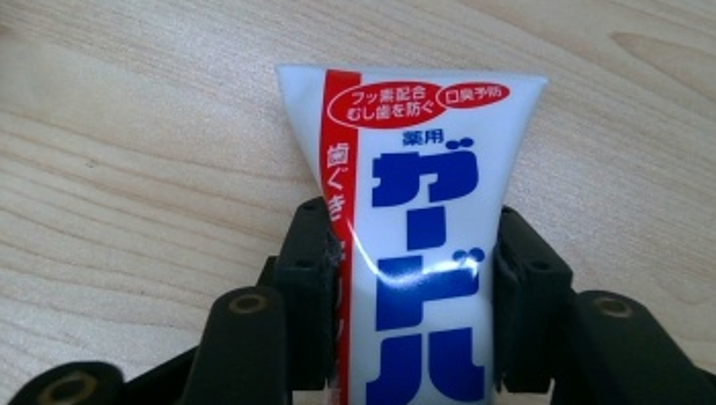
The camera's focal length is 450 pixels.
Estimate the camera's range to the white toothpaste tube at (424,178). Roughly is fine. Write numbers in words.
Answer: Eighty-three millimetres.
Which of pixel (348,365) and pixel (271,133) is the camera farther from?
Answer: Pixel (271,133).
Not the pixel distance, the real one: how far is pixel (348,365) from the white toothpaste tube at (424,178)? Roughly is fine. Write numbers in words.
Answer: Thirty-six millimetres.
